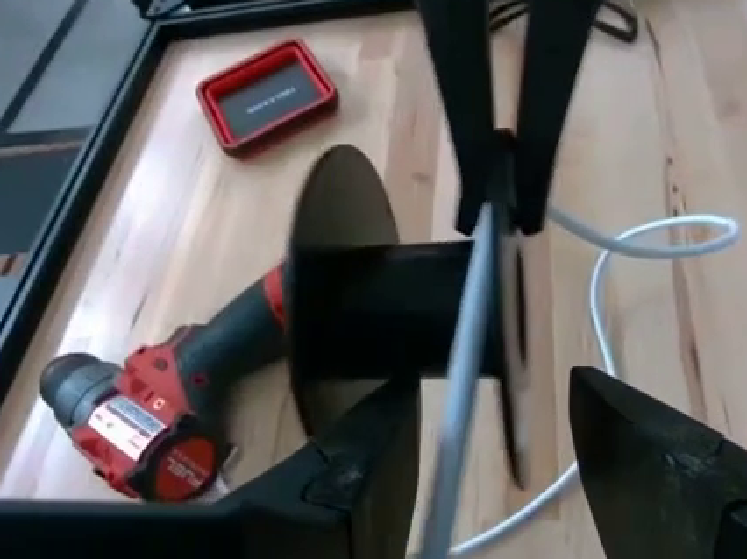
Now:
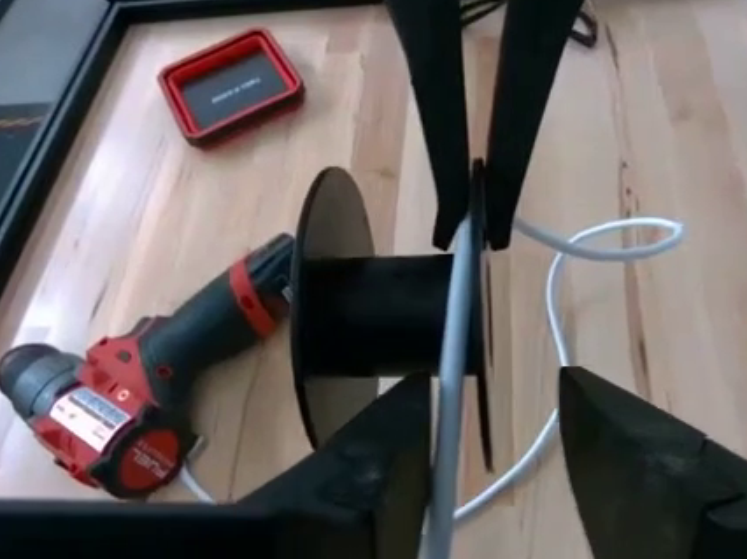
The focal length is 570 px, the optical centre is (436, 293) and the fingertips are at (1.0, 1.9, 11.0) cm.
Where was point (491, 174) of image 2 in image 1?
[520, 151]
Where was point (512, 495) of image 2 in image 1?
[558, 509]
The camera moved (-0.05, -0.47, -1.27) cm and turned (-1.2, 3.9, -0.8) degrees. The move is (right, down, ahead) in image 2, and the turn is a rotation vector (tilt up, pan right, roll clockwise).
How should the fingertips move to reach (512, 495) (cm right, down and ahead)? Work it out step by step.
Same point in image 1: (558, 509)
Lens distortion: small
Without the rotation = (558, 509) rotated by (1.2, -3.9, 0.8) degrees = (514, 494)
Shift in x = 514 − 512 = 2 px, too small to triangulate
Depth by eye ≈ 33.8 cm
Right of the camera = (x − centre x) × depth ÷ focal length = (512 − 436) × 33.8 ÷ 570 = 4.5 cm
Down from the camera = (y − centre y) × depth ÷ focal length = (495 − 293) × 33.8 ÷ 570 = 12.0 cm
Offset = (right, down, depth) − fingertips = (4.5, 12.0, 33.8) − (1.0, 1.9, 11.0) = (3.5, 10.1, 22.8) cm
Would closing now pinch that exact spot? no
